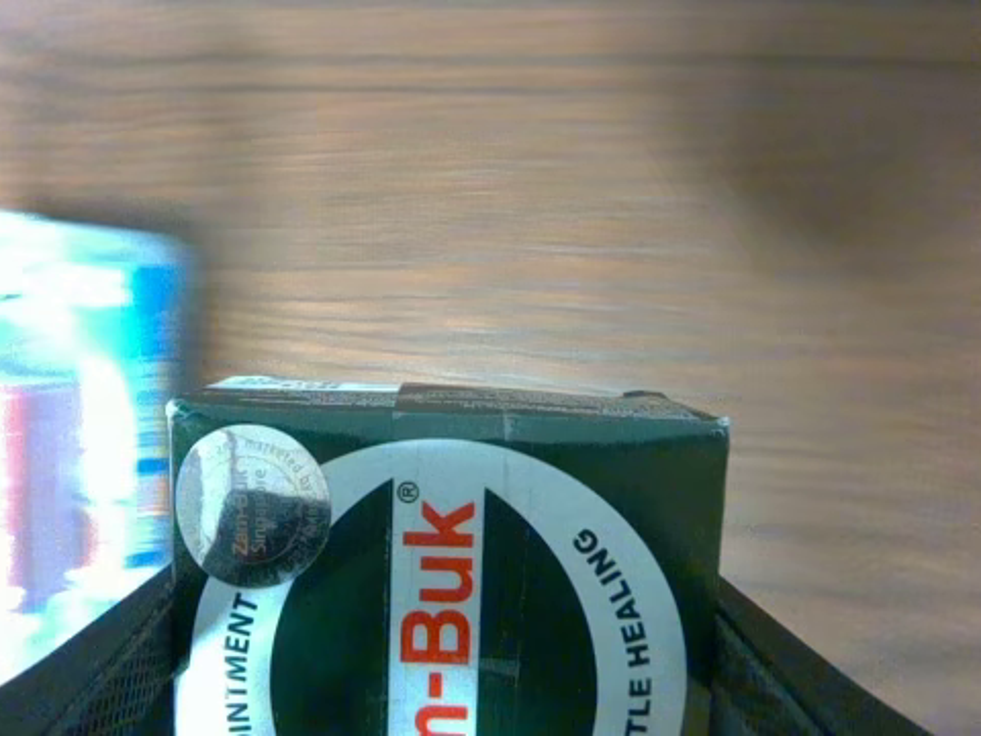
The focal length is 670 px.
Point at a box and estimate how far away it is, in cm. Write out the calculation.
Pixel: (485, 604)
Opposite edges: (174, 556), (718, 556)
Apparent span = 718 - 174 = 544 px
True span ≈ 5.9 cm
Distance from the camera = focal length * true span / apparent span = 670 * 5.9 / 544 = 7.3 cm
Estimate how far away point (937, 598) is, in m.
0.178
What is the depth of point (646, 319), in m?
0.200
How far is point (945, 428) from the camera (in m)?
0.173
